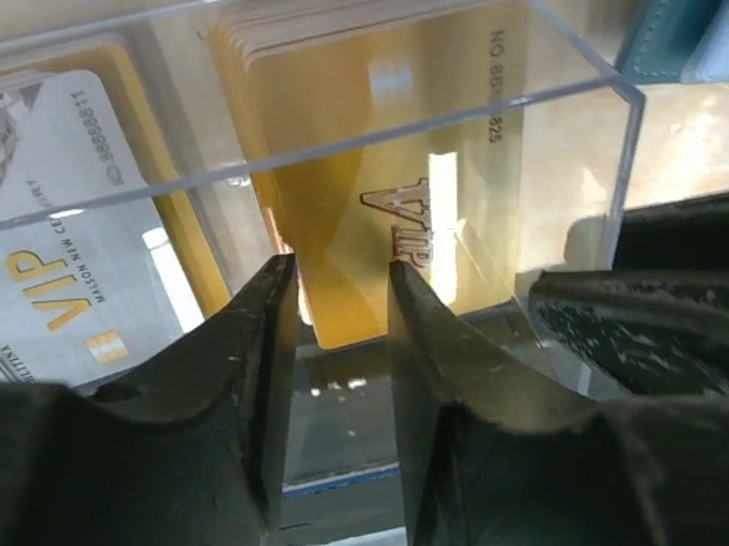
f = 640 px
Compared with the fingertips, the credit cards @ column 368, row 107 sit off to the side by 6 mm to the right.
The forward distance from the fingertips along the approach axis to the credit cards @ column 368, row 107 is 14 mm.
